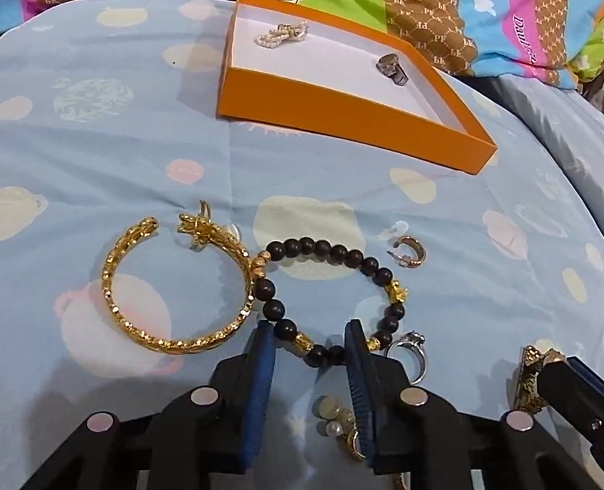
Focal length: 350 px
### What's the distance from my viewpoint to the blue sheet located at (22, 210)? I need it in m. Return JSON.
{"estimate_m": 0.120}

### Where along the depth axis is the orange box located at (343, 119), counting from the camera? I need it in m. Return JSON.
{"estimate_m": 0.206}

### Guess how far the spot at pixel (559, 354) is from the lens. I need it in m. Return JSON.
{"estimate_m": 0.132}

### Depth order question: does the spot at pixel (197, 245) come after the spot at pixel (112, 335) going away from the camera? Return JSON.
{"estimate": true}

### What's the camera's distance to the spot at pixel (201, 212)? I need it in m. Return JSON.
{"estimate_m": 0.149}

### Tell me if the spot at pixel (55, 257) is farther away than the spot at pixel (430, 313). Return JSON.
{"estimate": false}

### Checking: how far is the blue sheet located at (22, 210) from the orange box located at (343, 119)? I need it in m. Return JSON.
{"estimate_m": 0.184}

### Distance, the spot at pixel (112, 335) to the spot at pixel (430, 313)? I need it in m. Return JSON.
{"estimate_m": 0.138}

